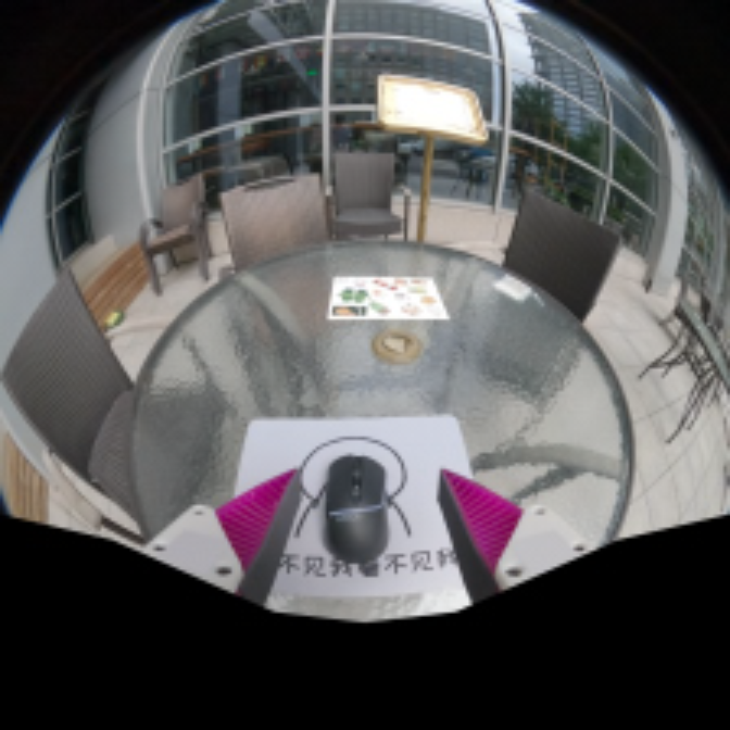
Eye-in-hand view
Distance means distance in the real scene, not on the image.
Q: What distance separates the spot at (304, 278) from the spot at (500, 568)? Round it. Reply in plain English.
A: Close to 62 cm.
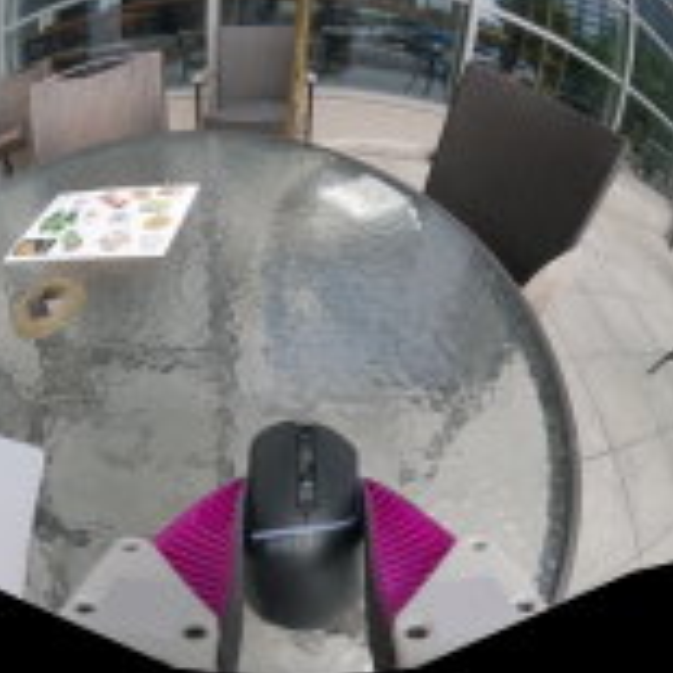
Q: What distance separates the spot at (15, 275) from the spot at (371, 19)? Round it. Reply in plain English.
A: Close to 290 cm.
